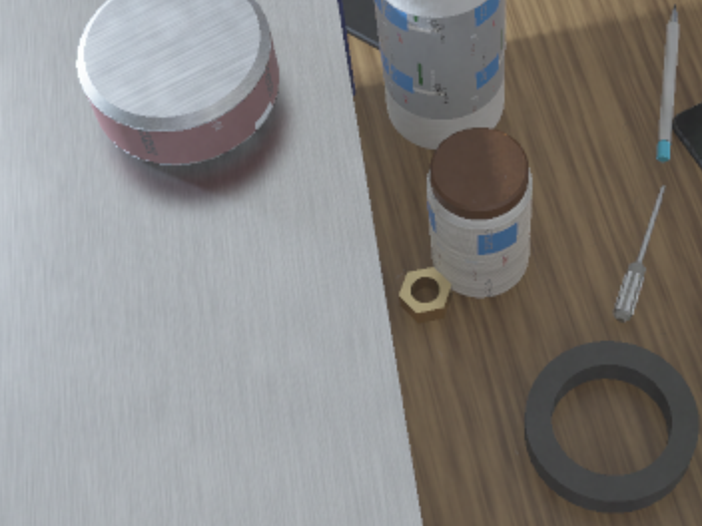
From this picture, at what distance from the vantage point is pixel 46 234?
0.58 metres

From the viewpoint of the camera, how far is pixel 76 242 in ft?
1.91

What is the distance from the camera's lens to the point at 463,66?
0.91 metres

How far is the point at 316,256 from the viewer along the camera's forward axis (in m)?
0.57

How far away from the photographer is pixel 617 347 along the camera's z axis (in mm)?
884

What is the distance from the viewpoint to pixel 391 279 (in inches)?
37.42

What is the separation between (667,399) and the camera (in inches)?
34.03

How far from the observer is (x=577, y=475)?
2.776 feet
